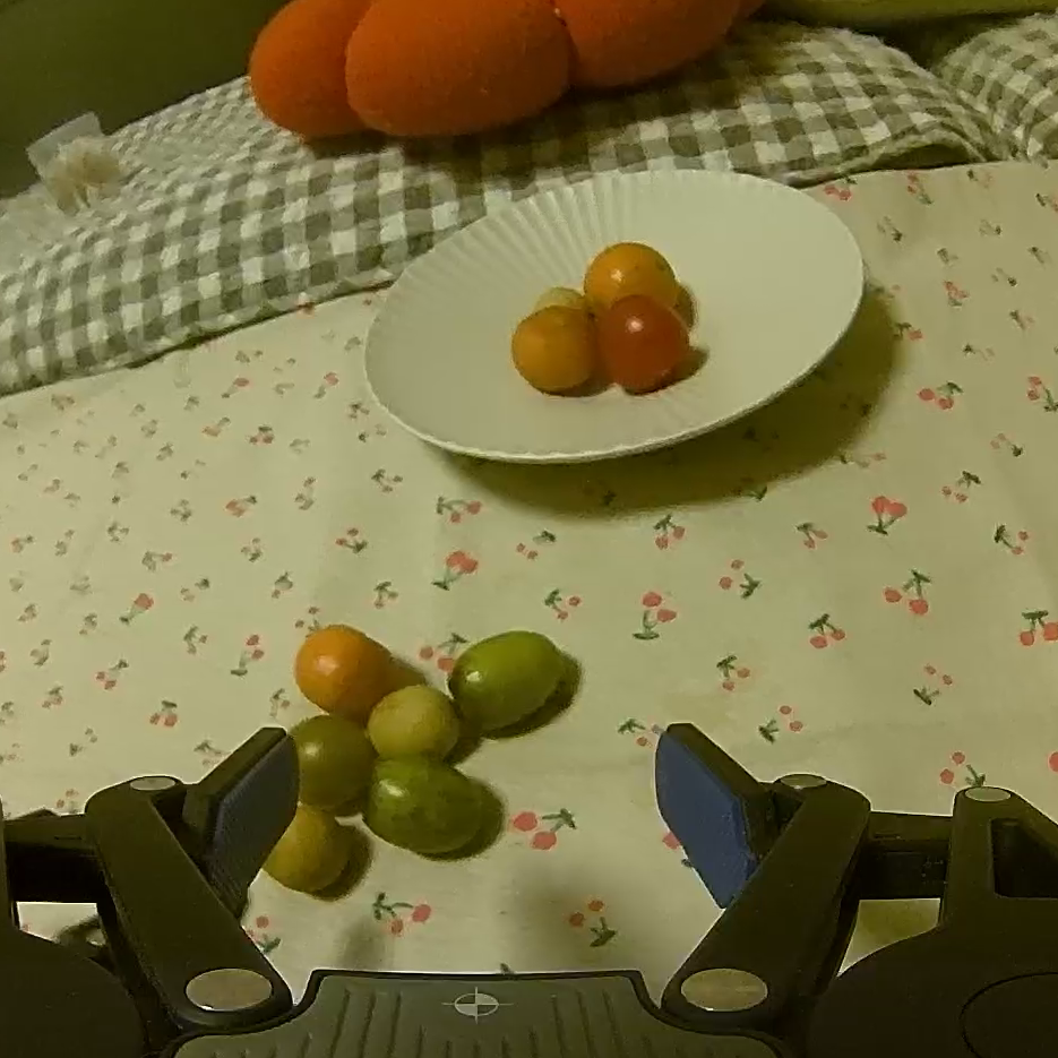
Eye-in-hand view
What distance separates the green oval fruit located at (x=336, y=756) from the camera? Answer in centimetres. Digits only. 23.7
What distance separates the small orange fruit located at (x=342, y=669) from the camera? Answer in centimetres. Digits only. 25.1
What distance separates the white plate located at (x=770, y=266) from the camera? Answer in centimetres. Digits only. 33.4
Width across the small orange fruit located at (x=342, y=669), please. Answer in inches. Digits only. 1.2
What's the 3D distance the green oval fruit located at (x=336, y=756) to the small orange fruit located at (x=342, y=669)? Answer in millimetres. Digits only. 27
